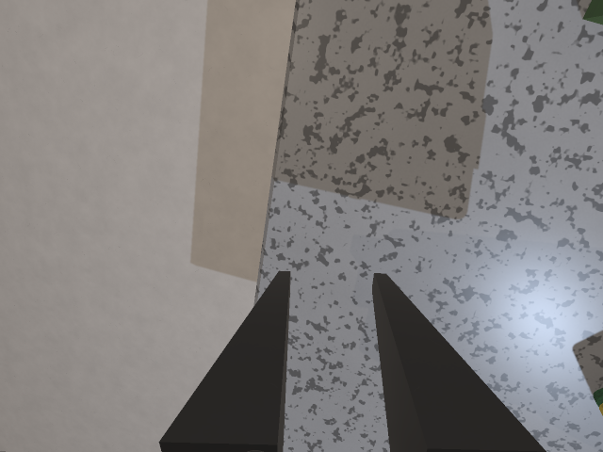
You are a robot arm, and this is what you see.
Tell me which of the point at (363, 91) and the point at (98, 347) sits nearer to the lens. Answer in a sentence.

It's the point at (363, 91).

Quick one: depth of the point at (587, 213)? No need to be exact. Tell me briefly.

Estimated at 157 mm.

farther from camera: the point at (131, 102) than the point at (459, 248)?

Yes.

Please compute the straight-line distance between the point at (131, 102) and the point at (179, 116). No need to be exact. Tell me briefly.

Roughly 136 mm.

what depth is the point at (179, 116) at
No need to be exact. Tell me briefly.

Close to 1131 mm.

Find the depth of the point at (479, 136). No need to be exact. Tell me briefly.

Roughly 156 mm.

